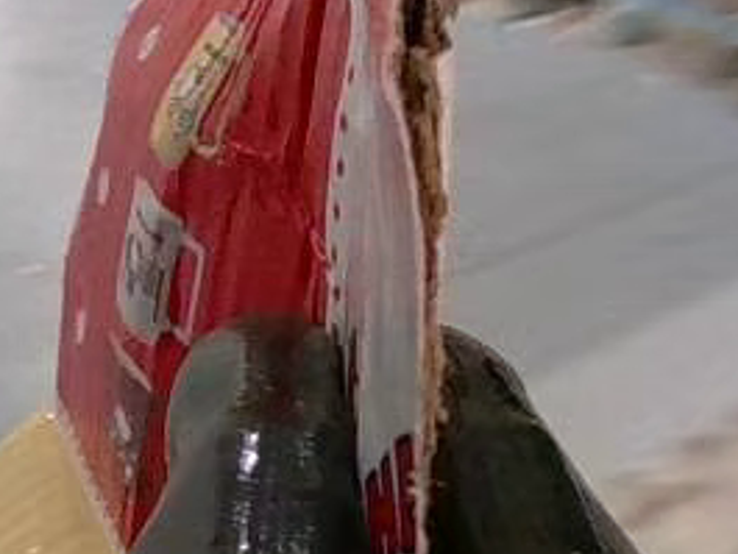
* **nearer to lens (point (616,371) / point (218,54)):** Point (218,54).
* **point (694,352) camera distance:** 24.1 centimetres.
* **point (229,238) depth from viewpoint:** 12.6 centimetres.
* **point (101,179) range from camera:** 15.4 centimetres.
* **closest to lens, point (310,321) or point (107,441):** Point (310,321).
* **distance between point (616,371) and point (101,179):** 11.8 centimetres.
